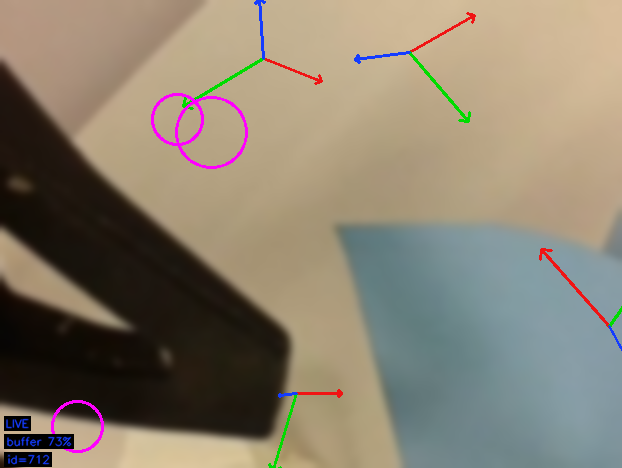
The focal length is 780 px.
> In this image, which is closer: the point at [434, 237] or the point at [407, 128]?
point at [434, 237]
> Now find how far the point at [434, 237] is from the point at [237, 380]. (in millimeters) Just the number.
34
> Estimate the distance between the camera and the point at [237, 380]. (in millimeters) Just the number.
97
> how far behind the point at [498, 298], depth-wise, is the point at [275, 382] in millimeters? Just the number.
21
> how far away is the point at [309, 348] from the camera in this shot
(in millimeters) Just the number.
285
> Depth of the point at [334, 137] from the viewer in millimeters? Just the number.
359
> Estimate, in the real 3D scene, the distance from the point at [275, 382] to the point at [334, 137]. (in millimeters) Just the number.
271
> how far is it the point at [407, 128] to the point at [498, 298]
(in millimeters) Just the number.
264
